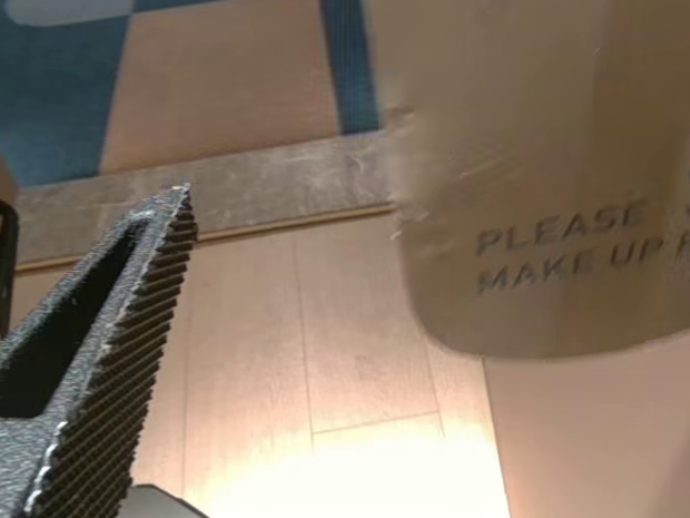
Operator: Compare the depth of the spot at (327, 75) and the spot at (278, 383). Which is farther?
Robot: spot at (327, 75)
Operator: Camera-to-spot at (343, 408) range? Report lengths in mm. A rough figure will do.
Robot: 1139
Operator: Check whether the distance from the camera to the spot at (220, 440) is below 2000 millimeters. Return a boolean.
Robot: true
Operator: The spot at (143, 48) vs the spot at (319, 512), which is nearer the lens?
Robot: spot at (319, 512)
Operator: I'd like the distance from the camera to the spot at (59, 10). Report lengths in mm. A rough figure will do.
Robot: 2172
